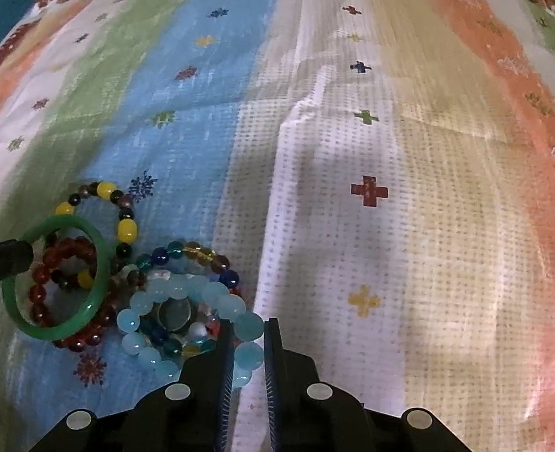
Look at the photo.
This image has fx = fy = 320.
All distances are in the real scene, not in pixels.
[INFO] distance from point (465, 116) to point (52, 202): 31.0 cm
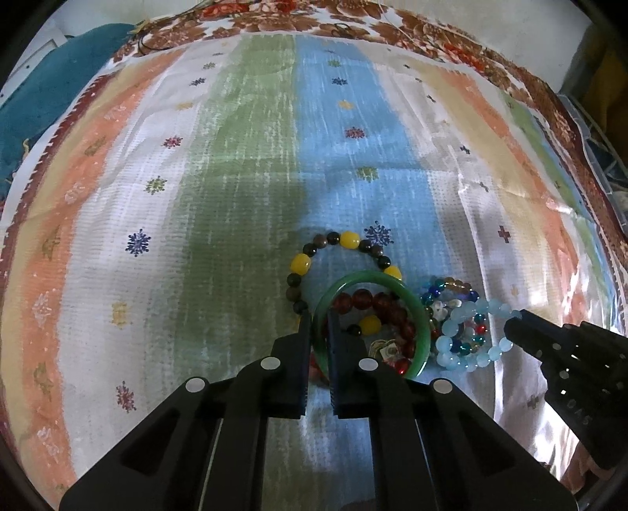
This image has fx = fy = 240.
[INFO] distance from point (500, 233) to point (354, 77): 27.6 cm
